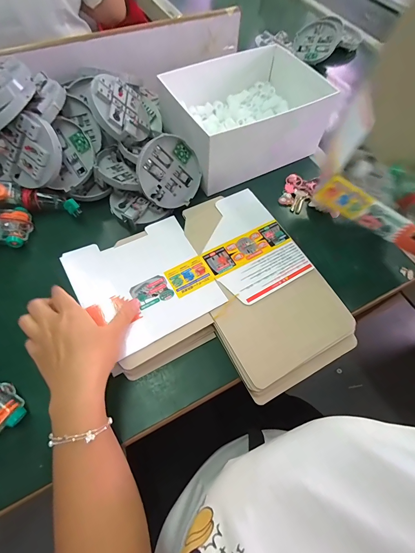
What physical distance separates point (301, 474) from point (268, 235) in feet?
1.014

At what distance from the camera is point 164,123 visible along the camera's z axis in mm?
531

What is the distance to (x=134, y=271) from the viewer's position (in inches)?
15.72

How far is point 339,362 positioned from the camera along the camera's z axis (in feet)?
3.665

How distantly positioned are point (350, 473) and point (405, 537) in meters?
0.043

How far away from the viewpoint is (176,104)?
44.1cm

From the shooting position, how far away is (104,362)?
299 mm

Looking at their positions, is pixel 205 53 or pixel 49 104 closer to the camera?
pixel 49 104

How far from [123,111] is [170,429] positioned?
50.5cm

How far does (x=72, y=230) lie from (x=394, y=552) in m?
0.499

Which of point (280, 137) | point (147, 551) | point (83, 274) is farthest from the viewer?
point (280, 137)

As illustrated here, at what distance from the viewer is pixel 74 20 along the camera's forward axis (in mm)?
704

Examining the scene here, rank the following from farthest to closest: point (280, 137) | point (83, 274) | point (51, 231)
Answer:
1. point (280, 137)
2. point (51, 231)
3. point (83, 274)

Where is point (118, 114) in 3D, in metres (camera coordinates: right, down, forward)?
(-0.135, -0.246, 0.435)

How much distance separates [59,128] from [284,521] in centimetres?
54.7

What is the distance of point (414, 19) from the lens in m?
0.404

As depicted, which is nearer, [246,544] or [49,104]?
[246,544]

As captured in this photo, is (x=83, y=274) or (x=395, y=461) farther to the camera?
(x=83, y=274)

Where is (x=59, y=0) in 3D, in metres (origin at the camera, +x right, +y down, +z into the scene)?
(-0.338, -0.632, 0.658)

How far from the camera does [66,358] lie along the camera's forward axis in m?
0.283

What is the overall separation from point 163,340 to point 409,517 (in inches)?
10.43

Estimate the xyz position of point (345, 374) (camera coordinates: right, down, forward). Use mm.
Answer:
(536, 381, 1113)

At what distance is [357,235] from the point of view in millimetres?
456
